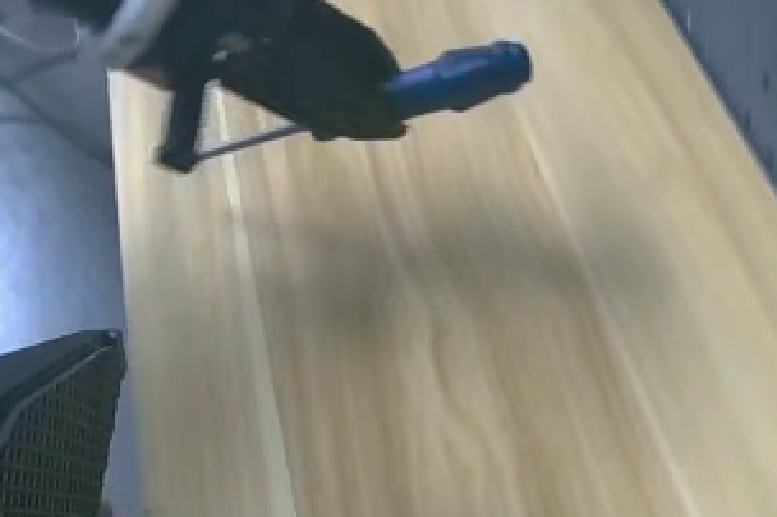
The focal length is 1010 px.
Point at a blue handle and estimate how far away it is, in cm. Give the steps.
Pixel: (463, 78)
Edges: (393, 101), (526, 57)
Size in the image = sqrt((526 - 393)^2 + (101 - 57)^2) = 140 px
Real size: about 4.9 cm
Depth = focal length * real size / size in the image = 1010 * 4.9 / 140 = 35.4 cm
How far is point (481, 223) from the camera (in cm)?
43.7
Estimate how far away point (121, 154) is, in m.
0.458
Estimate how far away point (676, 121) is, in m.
0.478
